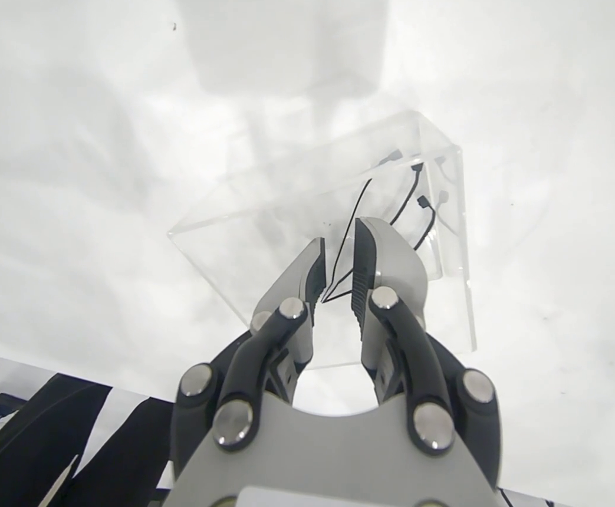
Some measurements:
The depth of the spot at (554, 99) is 8cm.
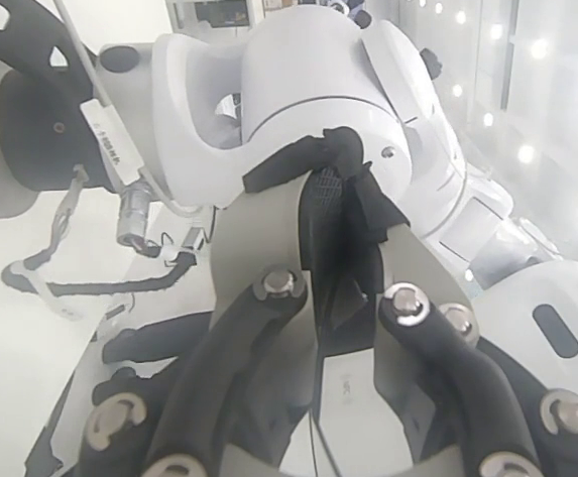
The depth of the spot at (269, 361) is 8cm.
